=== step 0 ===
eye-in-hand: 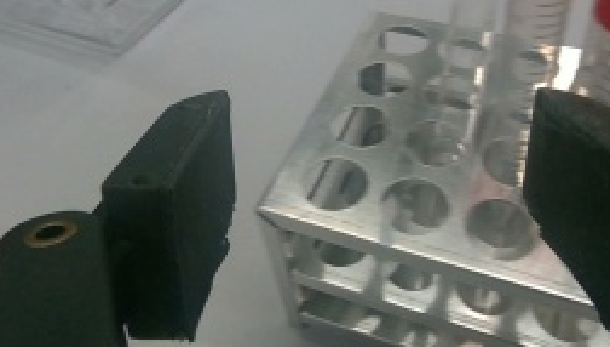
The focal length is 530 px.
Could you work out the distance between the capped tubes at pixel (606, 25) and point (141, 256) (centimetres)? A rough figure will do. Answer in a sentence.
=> A straight line from the capped tubes at pixel (606, 25) to point (141, 256) would be 10 cm long.
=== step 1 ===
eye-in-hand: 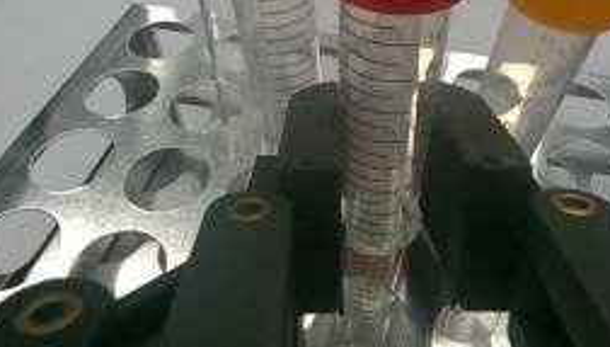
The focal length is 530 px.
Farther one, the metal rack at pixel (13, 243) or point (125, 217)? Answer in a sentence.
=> Comparing how far the metal rack at pixel (13, 243) and point (125, 217) are from the camera, the farther is the metal rack at pixel (13, 243).
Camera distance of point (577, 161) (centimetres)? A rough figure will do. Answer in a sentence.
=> The scene depth at point (577, 161) is 12 cm.
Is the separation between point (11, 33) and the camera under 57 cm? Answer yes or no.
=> yes
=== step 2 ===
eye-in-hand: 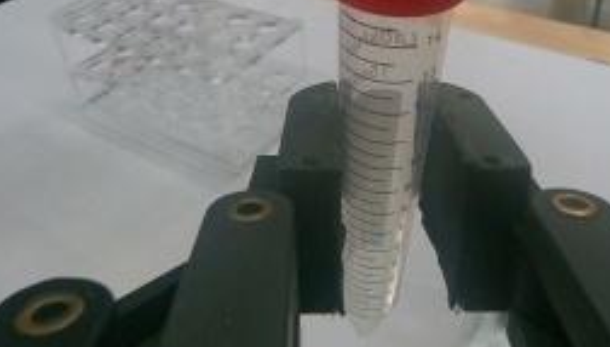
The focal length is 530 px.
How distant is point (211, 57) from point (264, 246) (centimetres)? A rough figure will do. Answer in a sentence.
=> Taking depth into account, point (264, 246) and point (211, 57) are 27 cm apart.
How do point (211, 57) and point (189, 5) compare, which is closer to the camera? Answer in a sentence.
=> In the comparison between point (211, 57) and point (189, 5), the closer to the camera is point (211, 57).
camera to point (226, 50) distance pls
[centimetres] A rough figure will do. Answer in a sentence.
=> The scene depth at point (226, 50) is 32 cm.
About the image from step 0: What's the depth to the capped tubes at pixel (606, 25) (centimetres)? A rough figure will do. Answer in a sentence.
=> The scene depth at the capped tubes at pixel (606, 25) is 10 cm.
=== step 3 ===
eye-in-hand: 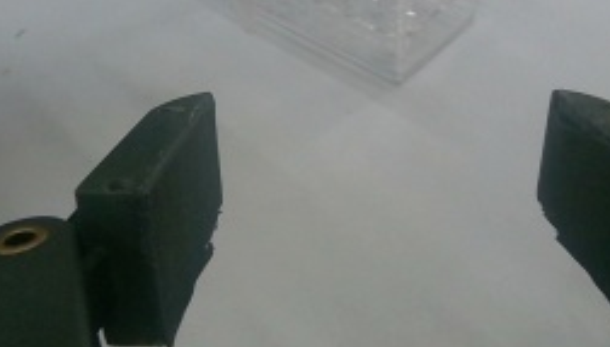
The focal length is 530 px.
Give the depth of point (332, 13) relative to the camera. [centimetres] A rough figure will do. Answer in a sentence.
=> Point (332, 13) is at a depth of 30 cm.
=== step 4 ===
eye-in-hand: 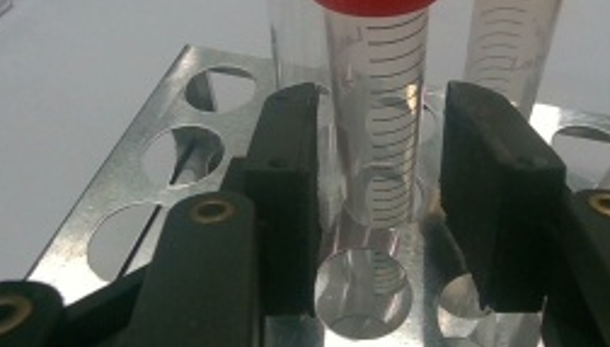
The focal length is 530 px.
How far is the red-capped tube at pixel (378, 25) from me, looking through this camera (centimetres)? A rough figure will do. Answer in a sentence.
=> The red-capped tube at pixel (378, 25) appears at a camera distance of 7 cm.
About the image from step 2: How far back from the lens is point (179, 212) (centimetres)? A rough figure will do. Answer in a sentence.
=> The estimated depth of point (179, 212) from the camera is 32 cm.
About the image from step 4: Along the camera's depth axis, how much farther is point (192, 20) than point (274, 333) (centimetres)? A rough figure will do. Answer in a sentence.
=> Compared with point (274, 333), point (192, 20) is farther from the lens by 19 cm.
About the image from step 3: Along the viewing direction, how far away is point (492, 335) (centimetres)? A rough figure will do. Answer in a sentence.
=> Point (492, 335) has a depth from the camera of 20 cm.
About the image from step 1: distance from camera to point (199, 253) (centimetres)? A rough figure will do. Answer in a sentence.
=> By my estimate, point (199, 253) is 7 cm from the camera.
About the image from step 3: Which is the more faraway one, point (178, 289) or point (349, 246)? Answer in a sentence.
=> Checking point (178, 289) against point (349, 246), the farther from the camera turns out to be point (349, 246).
